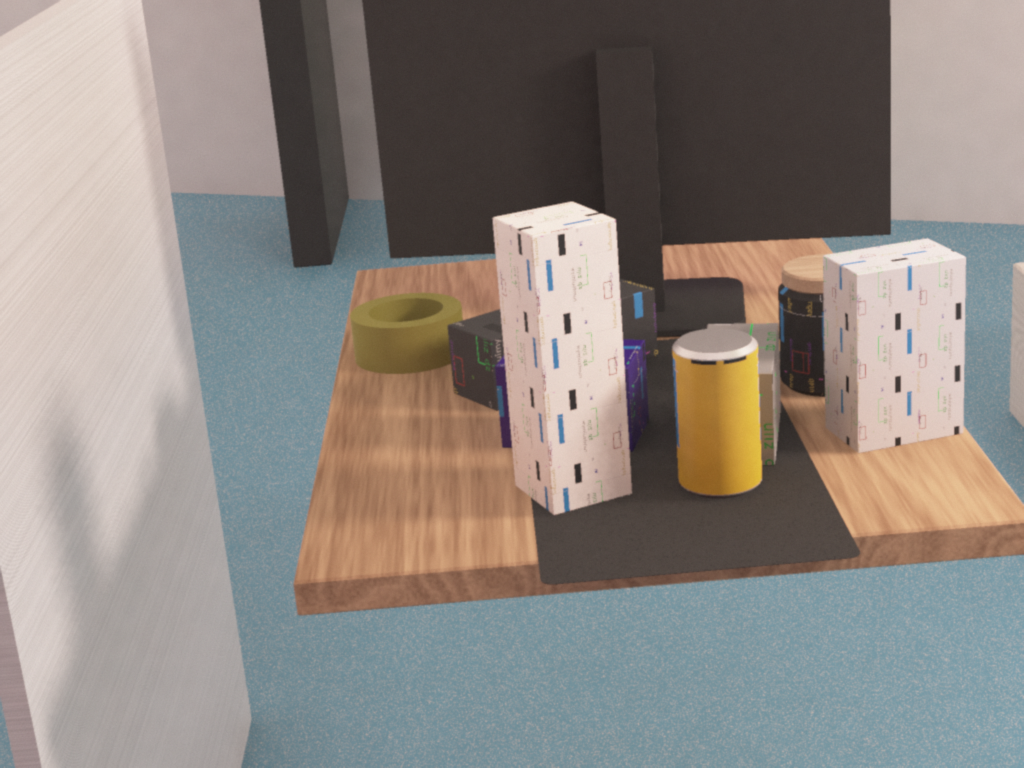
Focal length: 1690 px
From the viewpoint of this photo, the monitor at (634, 126) is 168 centimeters away.
The range from the camera to the box at (894, 344) is 137 centimeters.
The distance between the lens and point (811, 460) is 138 centimeters.
The straight-line distance between the box at (894, 344) and the monitor at (634, 126) is 43 centimeters.
